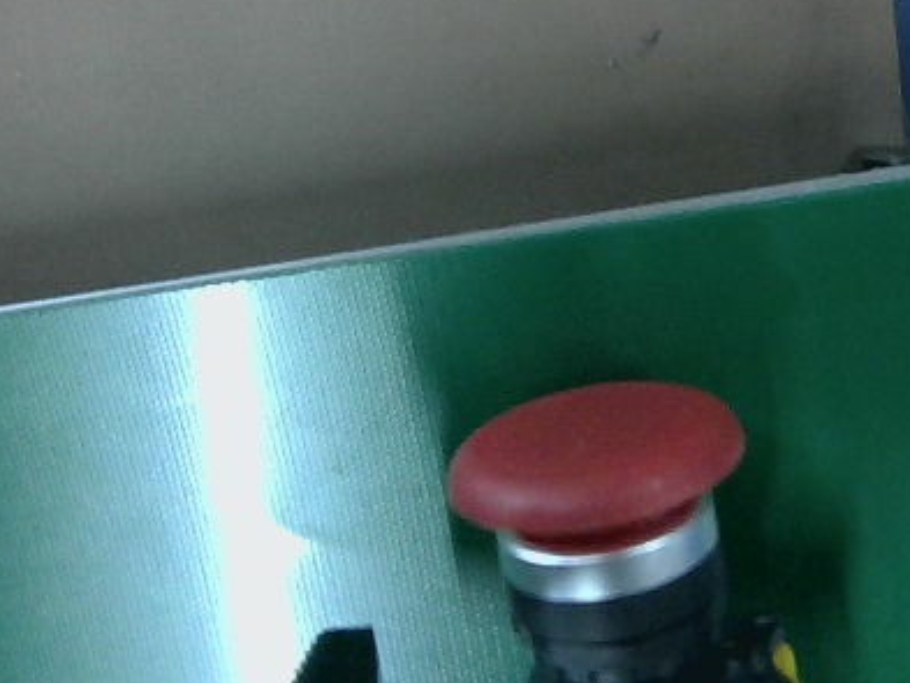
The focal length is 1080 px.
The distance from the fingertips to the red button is 4 centimetres.
